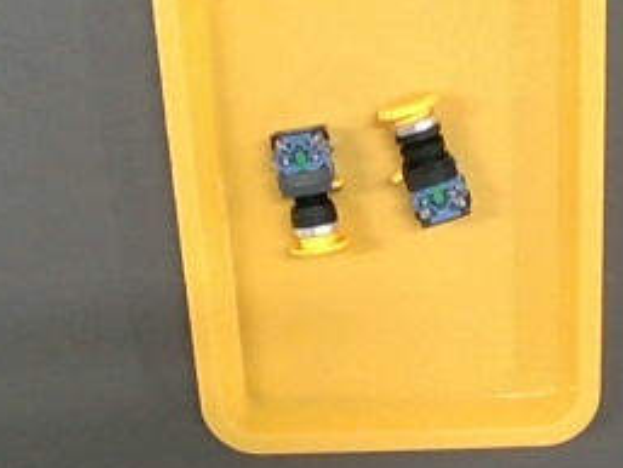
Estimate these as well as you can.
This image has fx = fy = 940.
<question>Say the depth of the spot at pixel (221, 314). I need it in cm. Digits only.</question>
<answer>63</answer>
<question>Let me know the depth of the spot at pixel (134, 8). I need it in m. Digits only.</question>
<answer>0.60</answer>
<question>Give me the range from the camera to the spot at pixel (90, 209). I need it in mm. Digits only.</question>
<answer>640</answer>
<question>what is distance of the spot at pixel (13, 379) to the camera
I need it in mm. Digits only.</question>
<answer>679</answer>
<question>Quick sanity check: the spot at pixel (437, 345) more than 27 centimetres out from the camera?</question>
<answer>yep</answer>
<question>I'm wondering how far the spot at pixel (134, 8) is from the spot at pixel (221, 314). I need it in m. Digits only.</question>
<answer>0.20</answer>
